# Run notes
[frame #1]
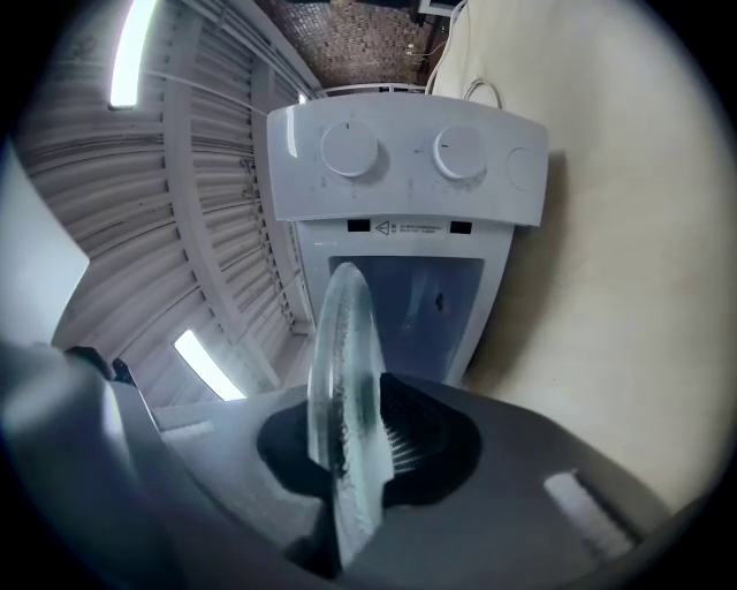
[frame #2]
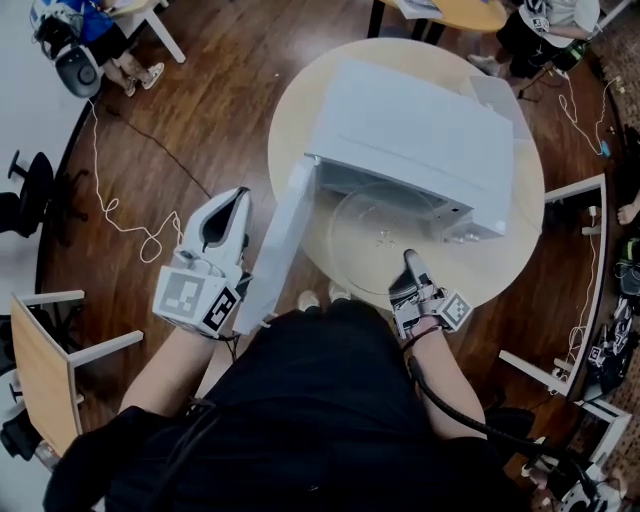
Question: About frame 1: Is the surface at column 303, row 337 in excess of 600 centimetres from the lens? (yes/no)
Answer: No

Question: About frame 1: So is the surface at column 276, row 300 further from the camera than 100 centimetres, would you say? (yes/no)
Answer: Yes

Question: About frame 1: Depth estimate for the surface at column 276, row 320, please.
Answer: About 291 centimetres from the camera.

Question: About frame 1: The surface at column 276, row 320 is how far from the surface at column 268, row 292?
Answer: Just about 57 centimetres.

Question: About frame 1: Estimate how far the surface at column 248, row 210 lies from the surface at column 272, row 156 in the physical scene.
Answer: They're about 285 centimetres apart.

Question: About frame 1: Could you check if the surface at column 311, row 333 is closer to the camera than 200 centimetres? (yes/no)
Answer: No

